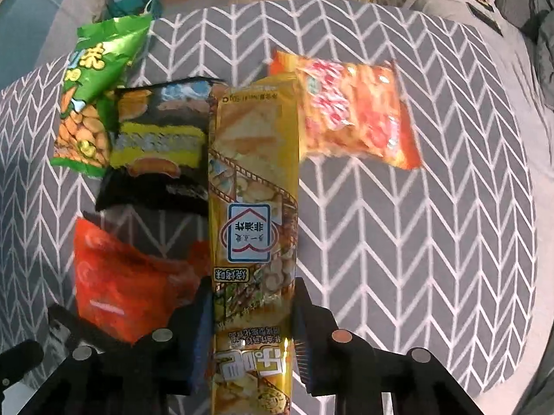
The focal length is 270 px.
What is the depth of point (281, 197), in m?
0.10
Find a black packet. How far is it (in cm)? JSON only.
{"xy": [158, 168], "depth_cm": 15.4}
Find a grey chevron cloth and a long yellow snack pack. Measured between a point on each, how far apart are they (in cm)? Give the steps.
Grey chevron cloth: at (424, 256), depth ≈ 16.1 cm
Long yellow snack pack: at (254, 146), depth ≈ 10.8 cm
Offset across the image ≈ 13.4 cm
Depth offset = 16.1 - 10.8 = 5.3 cm
Distance = √(offset across the image² + depth offset²) = √(13.4² + 5.3²) = 14.4 cm
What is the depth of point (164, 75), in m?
0.19
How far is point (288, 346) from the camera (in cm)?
10.0
